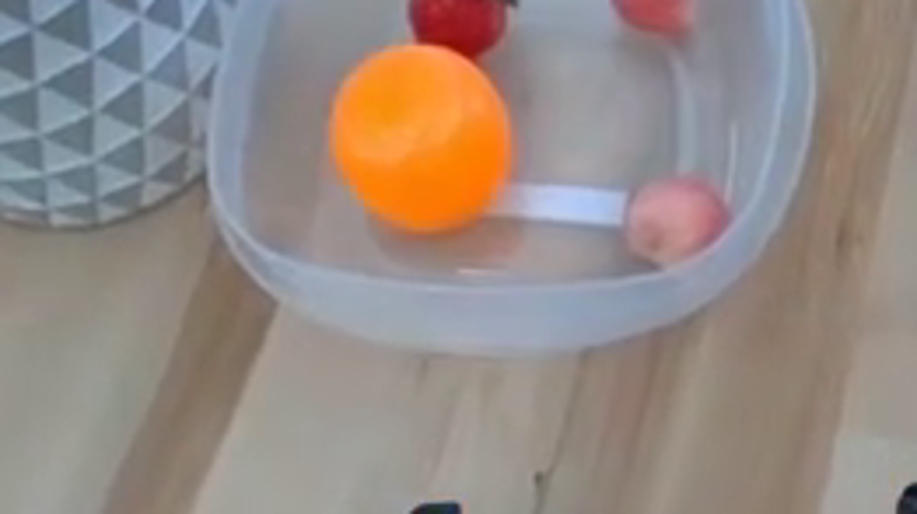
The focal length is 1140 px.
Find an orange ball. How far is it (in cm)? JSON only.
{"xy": [421, 134], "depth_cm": 32.1}
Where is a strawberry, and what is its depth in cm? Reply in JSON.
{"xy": [453, 8], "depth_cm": 35.7}
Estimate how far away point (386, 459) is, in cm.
33.4
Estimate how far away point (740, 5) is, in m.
0.36
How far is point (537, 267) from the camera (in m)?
0.35
